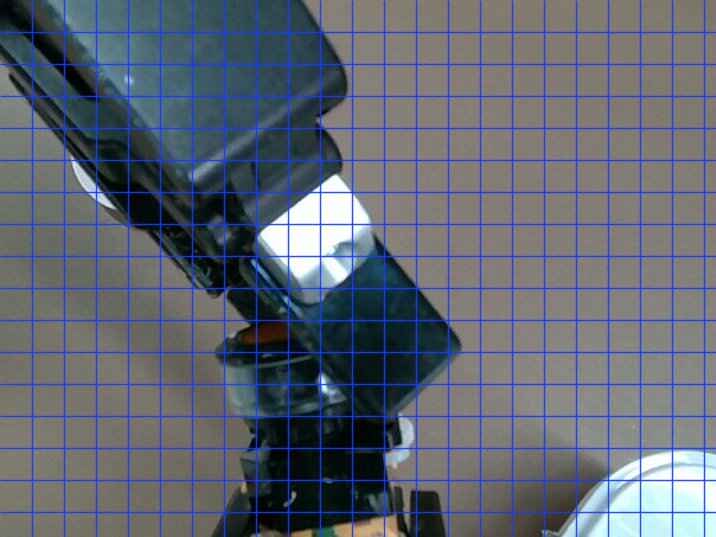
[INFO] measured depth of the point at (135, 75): 101mm
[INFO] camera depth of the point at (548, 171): 536mm
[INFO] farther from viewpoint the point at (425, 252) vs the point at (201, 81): the point at (425, 252)
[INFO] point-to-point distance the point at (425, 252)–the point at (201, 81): 440mm
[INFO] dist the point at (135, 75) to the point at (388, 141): 490mm
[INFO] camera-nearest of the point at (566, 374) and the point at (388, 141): the point at (566, 374)
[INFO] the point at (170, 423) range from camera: 533mm
